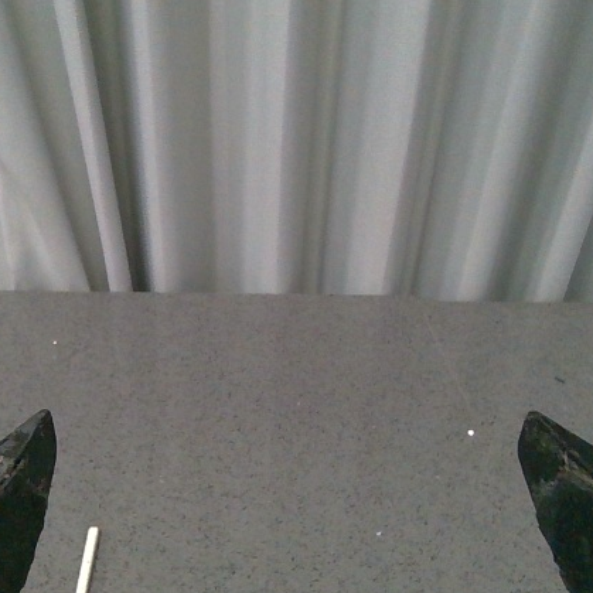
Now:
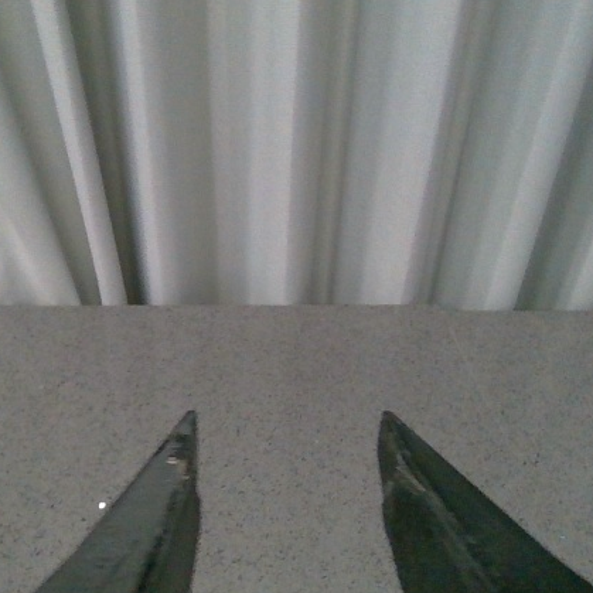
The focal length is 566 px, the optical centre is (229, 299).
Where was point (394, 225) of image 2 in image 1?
[374, 220]
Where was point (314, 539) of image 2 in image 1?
[292, 481]
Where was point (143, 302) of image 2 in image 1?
[147, 289]
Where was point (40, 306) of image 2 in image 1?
[53, 291]
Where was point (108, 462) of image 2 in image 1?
[114, 418]
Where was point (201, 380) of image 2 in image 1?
[198, 353]
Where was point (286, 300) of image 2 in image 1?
[277, 289]
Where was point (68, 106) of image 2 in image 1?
[84, 109]
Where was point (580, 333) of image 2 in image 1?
[544, 319]
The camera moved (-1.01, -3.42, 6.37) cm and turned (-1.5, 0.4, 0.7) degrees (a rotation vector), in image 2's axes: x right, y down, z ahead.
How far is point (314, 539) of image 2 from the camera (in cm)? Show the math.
Same point in image 1: (292, 481)
Lens distortion: small
Corrected for the turn = (292, 481) rotated by (1.5, -0.4, -0.7) degrees = (290, 464)
Parallax in y = 464 - 539 = -75 px
Pixels from centre = 464 - 299 = 165 px
Depth = (focal length × move down - pixels from centre × move ahead) / parallax = (566 × (-3.42) - 165 × 6.37) / (-75) = (-1935.72 - 1051.05) / (-75) = -2986.77 / (-75) = 39.8 cm
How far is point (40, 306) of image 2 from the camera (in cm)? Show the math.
Same point in image 1: (53, 291)
Lens distortion: small
Corrected for the turn = (53, 291) rotated by (1.5, -0.4, -0.7) degrees = (48, 278)
Parallax in y = 278 - 306 = -28 px
Pixels from centre = 278 - 299 = -21 px
Depth = (focal length × move down - pixels from centre × move ahead) / parallax = (566 × (-3.42) - (-21) × 6.37) / (-28) = (-1935.72 - (-133.77)) / (-28) = -1801.95 / (-28) = 64.4 cm
